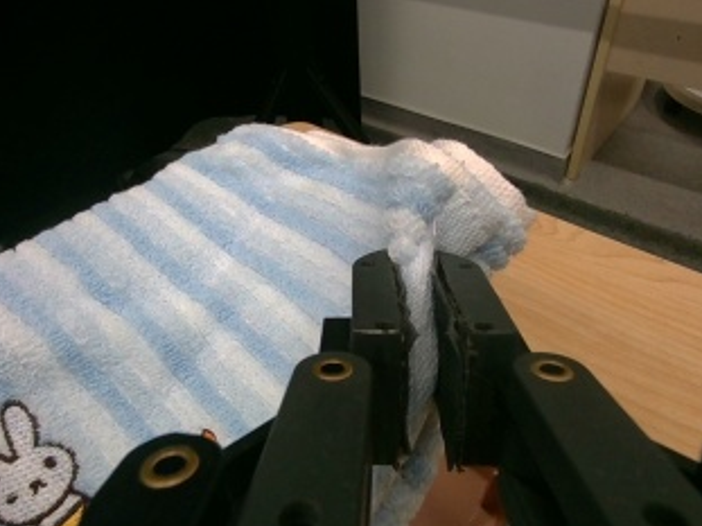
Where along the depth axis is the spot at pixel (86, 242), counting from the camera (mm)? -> 148 millimeters
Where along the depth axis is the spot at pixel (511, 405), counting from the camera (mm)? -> 70 millimeters
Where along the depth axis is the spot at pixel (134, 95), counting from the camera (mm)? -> 1182 millimeters
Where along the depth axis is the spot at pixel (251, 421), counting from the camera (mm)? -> 103 millimeters
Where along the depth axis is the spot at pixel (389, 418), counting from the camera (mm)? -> 78 millimeters
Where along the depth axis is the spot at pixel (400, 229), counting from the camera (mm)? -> 124 millimeters
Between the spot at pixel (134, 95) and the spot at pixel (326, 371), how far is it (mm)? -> 1291 millimeters
